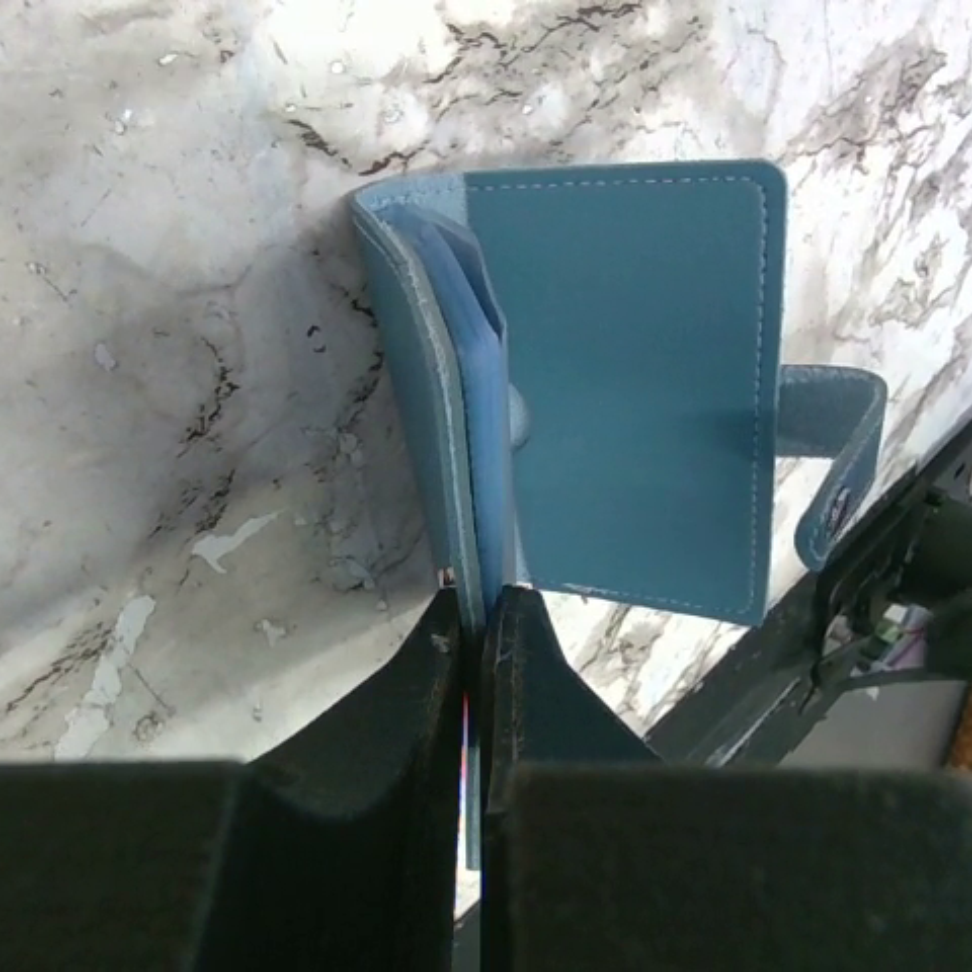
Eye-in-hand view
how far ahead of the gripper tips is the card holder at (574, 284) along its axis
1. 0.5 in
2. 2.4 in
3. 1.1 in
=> 2.
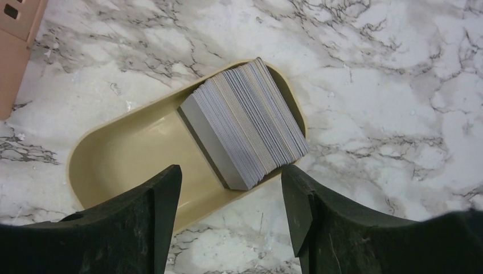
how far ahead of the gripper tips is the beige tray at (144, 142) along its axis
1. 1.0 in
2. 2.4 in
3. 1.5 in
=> 2.
